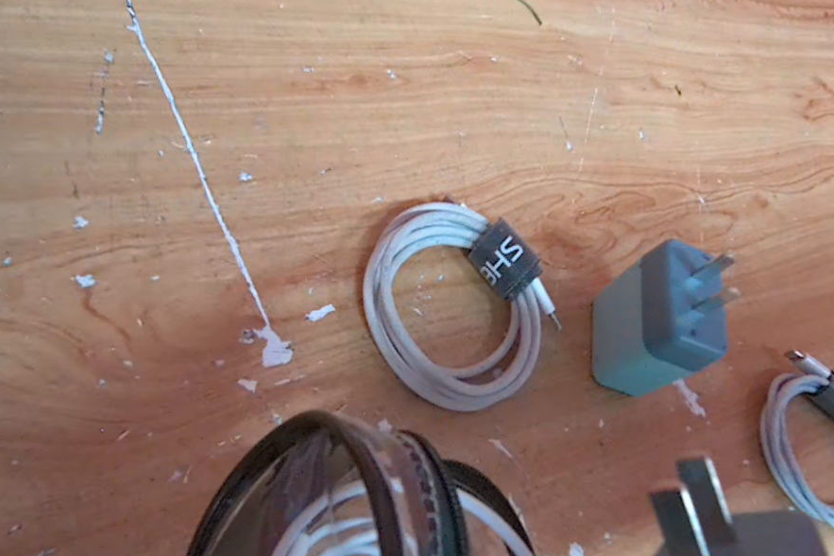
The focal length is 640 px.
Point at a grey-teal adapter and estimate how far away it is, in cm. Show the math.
Pixel: (657, 310)
Edges: (594, 305), (727, 333)
Size in the image = √((727 - 594)² + (333 - 305)²) = 136 px
Physical size ≈ 5.0 cm
Depth = focal length · physical size / size in the image = 640 · 5.0 / 136 = 23.5 cm
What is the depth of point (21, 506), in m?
0.160
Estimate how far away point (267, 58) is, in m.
0.242
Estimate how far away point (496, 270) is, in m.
0.235
